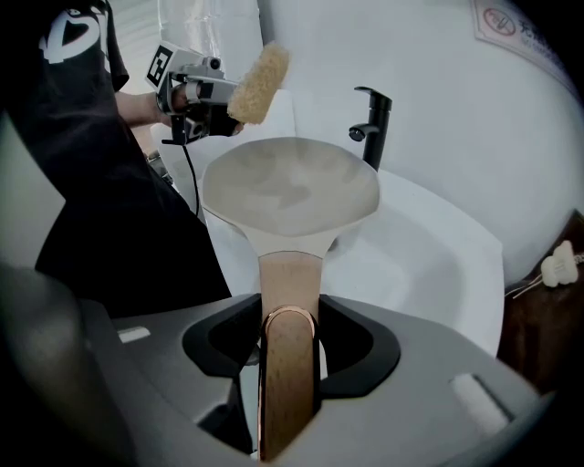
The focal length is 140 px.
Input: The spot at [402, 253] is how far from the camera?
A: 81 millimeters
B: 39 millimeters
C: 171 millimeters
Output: C
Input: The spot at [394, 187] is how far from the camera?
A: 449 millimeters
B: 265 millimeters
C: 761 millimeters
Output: B
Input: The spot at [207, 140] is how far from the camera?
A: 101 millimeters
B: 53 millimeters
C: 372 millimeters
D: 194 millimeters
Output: C
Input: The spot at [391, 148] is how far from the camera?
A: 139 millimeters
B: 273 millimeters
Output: B
